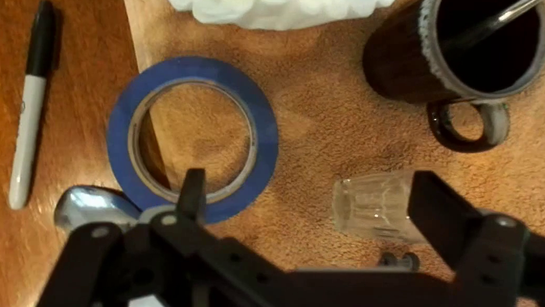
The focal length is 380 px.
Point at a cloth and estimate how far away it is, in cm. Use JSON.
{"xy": [309, 88], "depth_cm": 27.7}
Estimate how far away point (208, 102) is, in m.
0.266
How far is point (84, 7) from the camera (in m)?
0.259
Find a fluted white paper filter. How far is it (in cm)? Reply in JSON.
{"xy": [278, 4], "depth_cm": 21.0}
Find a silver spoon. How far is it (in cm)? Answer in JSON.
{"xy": [519, 8], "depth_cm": 21.4}
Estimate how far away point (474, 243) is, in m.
0.097
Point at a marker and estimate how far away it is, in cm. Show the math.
Location: (31, 109)
Edge pixels: (19, 209), (48, 0)
Apparent size = sqrt((48 - 19)^2 + (209 - 0)^2) = 211 px
True size ≈ 13.5 cm
Distance from the camera = focal length * true size / apparent size = 380 * 13.5 / 211 = 24.3 cm
